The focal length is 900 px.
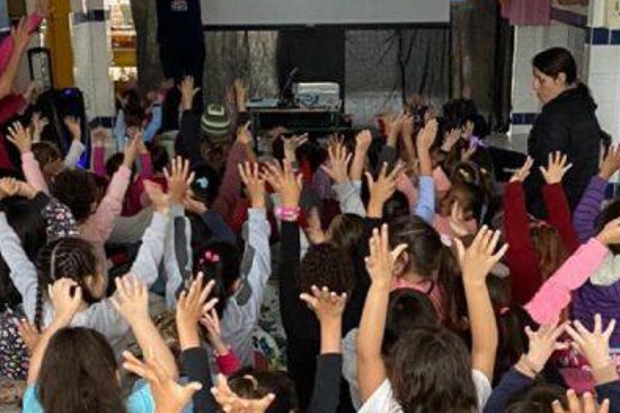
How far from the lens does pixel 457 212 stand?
11.8ft

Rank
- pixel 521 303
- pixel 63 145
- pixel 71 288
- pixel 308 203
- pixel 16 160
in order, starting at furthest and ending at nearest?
pixel 63 145, pixel 16 160, pixel 308 203, pixel 521 303, pixel 71 288

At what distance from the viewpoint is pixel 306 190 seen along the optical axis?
4196mm

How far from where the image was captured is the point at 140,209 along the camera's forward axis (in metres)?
4.27

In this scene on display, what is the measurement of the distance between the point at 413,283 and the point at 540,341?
2.29 ft

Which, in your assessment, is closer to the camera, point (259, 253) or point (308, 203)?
point (259, 253)

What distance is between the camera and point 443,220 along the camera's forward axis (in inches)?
143

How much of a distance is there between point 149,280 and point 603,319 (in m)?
1.69

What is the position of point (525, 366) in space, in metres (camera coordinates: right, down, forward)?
(0.49, 0.36, 2.06)

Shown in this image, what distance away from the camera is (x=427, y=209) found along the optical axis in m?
3.35

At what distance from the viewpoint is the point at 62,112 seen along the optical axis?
6.25m

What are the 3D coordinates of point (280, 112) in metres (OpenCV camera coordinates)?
(-0.25, -0.78, 7.50)

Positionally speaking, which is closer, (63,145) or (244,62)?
(63,145)

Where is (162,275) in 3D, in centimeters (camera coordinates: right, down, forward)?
(-54, 25, 332)

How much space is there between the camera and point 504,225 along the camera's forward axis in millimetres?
3111

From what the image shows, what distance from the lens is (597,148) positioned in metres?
4.22

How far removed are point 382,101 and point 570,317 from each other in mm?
5461

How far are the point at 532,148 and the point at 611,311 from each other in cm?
123

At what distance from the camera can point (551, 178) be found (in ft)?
10.7

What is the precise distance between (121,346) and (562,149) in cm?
230

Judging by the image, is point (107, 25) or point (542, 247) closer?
point (542, 247)

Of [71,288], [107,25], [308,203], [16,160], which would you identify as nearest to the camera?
[71,288]

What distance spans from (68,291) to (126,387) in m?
0.29
